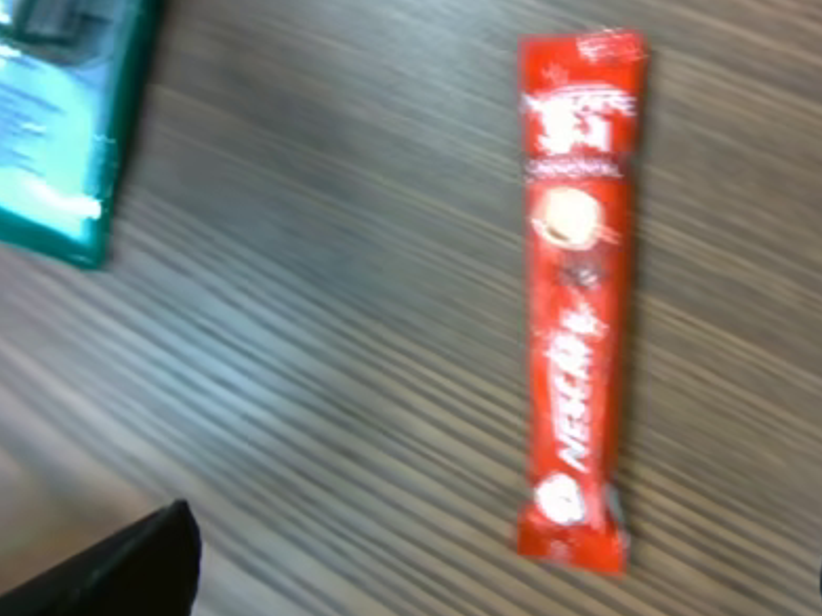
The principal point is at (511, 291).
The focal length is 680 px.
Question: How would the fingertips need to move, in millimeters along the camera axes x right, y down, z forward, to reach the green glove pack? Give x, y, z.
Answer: -159, -125, 116

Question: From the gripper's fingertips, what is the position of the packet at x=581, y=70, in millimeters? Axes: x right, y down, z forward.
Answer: 19, -95, 90

